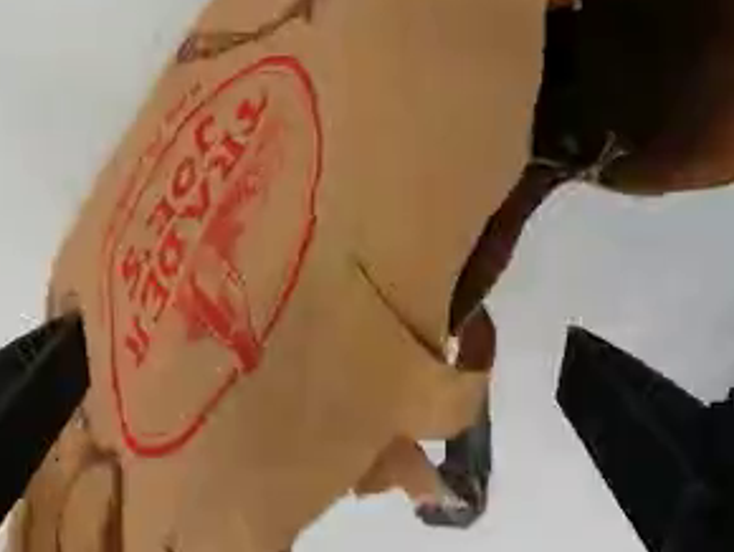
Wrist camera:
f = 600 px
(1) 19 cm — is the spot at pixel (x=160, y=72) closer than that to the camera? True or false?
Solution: False.
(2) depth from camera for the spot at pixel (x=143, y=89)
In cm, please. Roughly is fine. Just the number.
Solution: 37
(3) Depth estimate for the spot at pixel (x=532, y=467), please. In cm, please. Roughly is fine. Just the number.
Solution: 54
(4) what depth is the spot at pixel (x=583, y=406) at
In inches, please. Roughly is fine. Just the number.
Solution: 7
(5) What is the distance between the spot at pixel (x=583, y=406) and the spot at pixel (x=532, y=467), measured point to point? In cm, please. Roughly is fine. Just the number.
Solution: 39
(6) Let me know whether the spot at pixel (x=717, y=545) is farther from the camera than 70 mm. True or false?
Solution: True.
